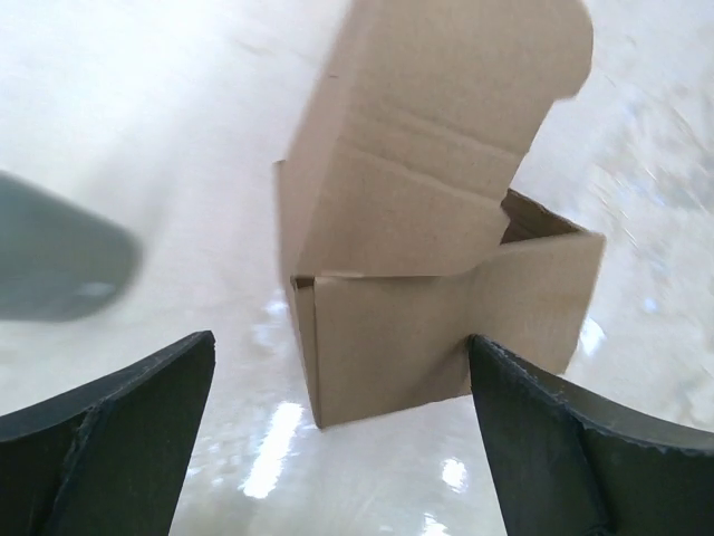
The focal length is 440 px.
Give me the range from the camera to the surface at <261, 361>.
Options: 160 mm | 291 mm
291 mm
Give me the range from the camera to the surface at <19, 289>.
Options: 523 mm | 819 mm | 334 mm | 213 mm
213 mm
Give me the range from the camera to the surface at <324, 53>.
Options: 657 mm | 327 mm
327 mm
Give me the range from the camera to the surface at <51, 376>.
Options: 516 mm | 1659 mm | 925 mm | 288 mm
288 mm
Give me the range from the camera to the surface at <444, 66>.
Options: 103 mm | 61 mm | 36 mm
103 mm
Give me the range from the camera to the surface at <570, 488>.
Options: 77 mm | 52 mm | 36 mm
77 mm
